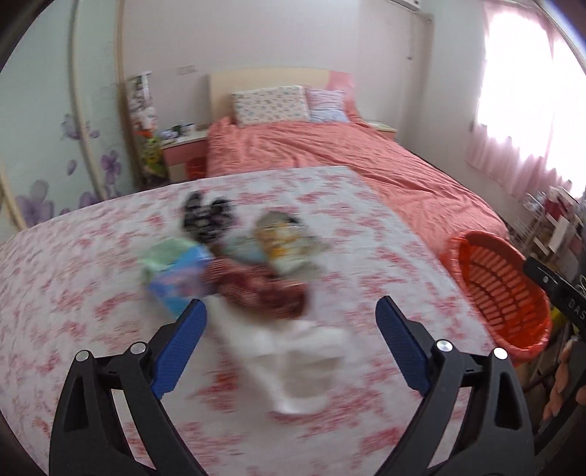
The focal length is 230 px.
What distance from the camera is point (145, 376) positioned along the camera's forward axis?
2.01 inches

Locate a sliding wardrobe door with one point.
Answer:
(55, 128)

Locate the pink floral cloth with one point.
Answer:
[73, 293]

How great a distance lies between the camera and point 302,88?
5.942ft

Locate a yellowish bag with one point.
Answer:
[282, 245]

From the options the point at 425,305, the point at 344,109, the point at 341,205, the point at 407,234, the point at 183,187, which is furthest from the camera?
the point at 344,109

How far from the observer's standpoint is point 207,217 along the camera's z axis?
26.6 centimetres

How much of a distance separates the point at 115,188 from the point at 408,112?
3.531 m

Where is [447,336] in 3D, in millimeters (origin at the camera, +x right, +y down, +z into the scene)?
(170, 107, 186)

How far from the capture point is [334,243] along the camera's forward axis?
0.978 ft

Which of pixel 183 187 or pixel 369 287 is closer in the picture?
pixel 369 287

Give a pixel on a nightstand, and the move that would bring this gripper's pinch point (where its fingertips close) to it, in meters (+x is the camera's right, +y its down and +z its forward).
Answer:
(183,147), offset (-0.911, -0.811, 1.512)

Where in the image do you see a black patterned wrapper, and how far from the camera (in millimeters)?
[205,220], 261 millimeters

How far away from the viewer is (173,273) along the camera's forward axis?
0.639 feet

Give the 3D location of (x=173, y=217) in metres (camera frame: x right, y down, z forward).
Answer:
(-0.194, -0.035, 0.334)

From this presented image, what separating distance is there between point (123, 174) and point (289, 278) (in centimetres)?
216.3

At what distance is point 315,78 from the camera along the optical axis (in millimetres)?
1857

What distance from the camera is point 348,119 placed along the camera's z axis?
2.035 metres

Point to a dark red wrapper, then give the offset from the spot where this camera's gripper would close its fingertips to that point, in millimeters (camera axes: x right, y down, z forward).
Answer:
[264, 293], offset (-20, 5, 31)

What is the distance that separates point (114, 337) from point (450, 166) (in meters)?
3.144

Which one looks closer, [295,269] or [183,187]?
[295,269]

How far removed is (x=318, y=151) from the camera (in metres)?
1.315

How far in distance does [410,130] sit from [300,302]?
340.3 centimetres
